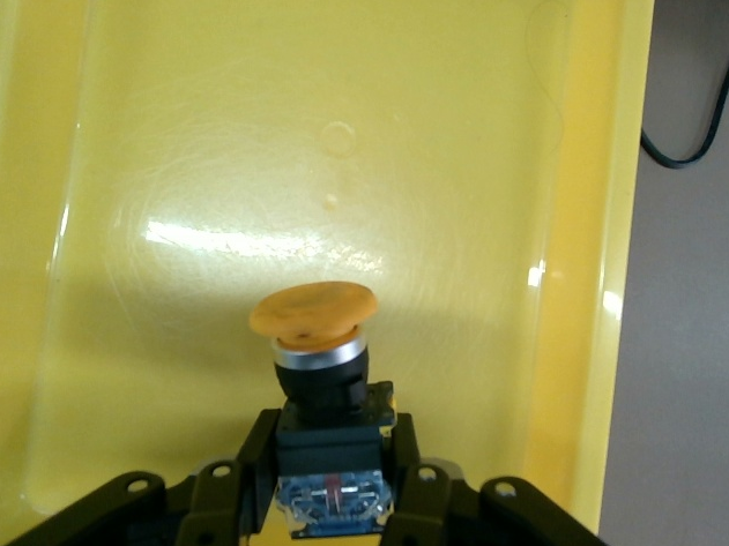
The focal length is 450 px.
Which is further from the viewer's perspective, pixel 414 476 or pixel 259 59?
pixel 259 59

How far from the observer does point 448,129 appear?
8.44 inches

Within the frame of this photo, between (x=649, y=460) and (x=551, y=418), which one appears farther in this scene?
(x=649, y=460)

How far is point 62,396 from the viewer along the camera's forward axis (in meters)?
0.181

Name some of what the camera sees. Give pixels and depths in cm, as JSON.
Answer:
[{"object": "yellow-capped button", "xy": [312, 315], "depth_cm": 13.2}]

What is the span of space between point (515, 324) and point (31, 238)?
0.212 metres

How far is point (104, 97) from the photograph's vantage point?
0.610 ft

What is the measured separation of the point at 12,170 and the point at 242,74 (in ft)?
0.314

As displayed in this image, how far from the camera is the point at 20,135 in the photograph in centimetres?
16.3

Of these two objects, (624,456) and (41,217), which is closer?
(41,217)

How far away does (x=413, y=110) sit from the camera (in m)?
0.211

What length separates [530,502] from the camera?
0.103m

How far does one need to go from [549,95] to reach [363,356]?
6.82 inches

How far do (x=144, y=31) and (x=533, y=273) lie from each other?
0.679 feet

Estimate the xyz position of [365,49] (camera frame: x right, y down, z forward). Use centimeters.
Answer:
(0.1, -10.4, 20.7)

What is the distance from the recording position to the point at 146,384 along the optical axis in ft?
0.614

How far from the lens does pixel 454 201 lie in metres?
0.214

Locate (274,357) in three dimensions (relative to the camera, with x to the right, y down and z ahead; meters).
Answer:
(-0.027, 0.025, 0.134)
